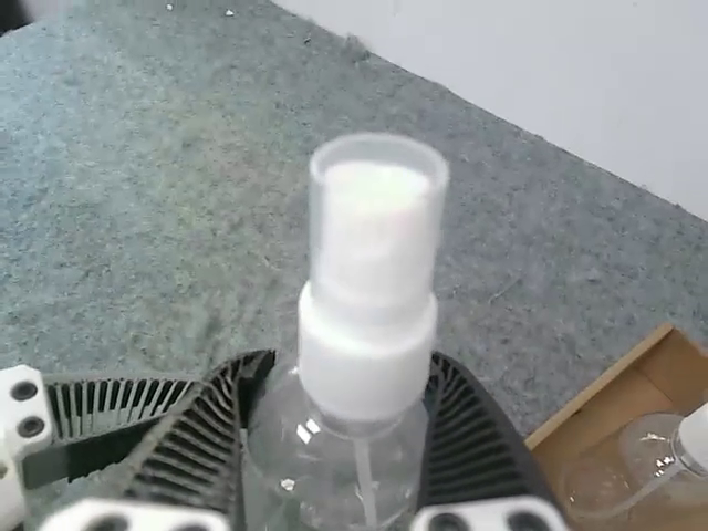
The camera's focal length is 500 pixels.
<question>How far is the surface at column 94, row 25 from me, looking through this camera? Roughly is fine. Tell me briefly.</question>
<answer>Close to 0.58 m.</answer>
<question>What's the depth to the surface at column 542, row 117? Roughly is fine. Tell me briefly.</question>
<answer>Close to 0.55 m.</answer>
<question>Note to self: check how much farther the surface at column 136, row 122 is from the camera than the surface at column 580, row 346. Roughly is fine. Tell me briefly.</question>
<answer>Close to 0.09 m.</answer>
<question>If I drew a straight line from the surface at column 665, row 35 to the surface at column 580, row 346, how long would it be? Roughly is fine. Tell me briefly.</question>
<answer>Best guess: 0.28 m.</answer>
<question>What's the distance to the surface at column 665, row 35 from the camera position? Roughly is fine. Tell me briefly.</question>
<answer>The depth is 0.43 m.</answer>
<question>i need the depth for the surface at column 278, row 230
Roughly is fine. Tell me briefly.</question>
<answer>Somewhere near 0.42 m.</answer>
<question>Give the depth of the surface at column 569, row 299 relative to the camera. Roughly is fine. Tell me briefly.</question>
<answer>Roughly 0.43 m.</answer>
